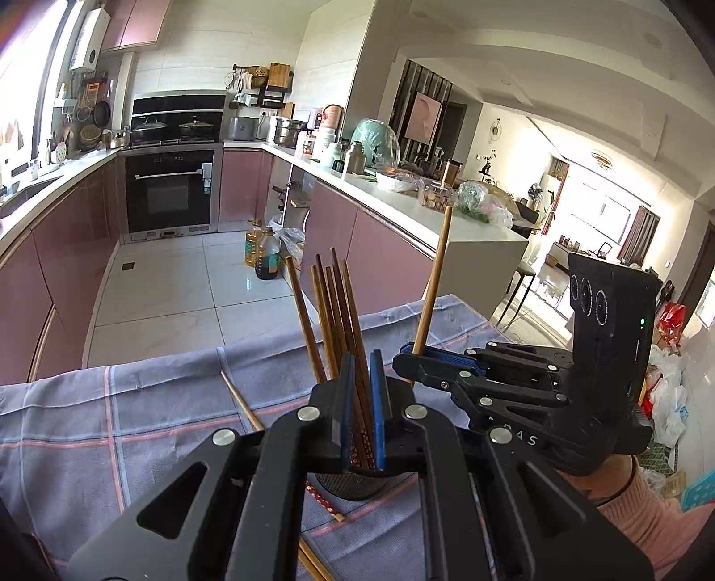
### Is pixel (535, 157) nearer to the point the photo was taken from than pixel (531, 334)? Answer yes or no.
no

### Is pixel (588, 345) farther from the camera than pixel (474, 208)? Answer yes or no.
no

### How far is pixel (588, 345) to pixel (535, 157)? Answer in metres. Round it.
Around 6.78 m, point to point.

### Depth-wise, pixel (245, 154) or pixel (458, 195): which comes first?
The nearer one is pixel (458, 195).

